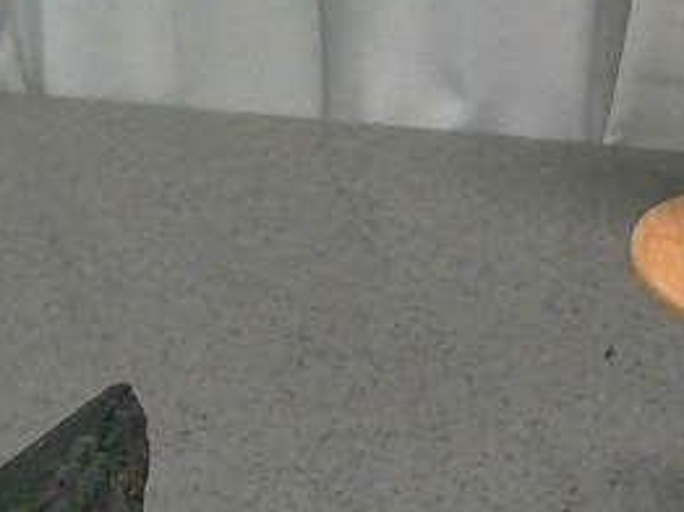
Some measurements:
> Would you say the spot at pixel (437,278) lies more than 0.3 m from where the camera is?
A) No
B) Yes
B
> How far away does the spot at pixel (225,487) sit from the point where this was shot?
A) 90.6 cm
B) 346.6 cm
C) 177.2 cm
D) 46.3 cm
D
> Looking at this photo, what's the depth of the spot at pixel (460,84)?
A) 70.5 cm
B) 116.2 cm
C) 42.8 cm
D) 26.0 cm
A
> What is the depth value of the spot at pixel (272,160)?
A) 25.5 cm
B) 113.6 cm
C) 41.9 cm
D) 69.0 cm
D
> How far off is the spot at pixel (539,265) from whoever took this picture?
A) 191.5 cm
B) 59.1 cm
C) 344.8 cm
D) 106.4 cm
B
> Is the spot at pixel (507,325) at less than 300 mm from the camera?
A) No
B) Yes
A
